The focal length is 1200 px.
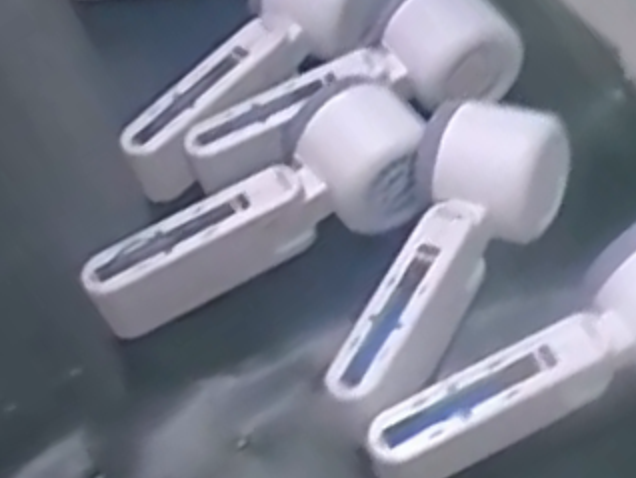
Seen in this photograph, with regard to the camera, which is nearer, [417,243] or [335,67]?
[417,243]

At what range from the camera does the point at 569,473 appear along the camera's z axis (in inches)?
18.10

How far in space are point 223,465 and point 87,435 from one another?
2.29 inches

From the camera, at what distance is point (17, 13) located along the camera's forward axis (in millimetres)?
704

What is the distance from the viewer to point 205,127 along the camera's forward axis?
549 millimetres

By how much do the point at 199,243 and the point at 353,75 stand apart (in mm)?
109

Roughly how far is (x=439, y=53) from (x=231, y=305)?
15.2 centimetres

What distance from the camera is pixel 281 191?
51.5cm

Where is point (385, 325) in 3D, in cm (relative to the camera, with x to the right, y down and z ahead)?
(2.6, 3.3, 46.2)

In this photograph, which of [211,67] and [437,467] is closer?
[437,467]

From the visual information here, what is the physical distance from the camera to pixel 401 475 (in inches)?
17.87

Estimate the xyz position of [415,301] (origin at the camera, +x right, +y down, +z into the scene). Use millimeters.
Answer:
(38, 24, 470)

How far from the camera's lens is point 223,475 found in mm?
479

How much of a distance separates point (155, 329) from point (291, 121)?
0.361ft

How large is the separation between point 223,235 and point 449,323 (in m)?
0.102

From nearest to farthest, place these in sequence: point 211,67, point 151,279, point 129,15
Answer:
1. point 151,279
2. point 211,67
3. point 129,15

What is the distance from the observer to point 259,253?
52.7 centimetres

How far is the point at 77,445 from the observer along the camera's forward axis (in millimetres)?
491

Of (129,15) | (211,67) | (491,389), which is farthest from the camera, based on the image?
(129,15)

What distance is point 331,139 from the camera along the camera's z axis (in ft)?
1.848

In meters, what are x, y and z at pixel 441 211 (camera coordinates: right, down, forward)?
(0.050, -0.011, 0.492)

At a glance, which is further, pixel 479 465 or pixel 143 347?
pixel 143 347

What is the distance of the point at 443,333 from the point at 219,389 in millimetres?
98
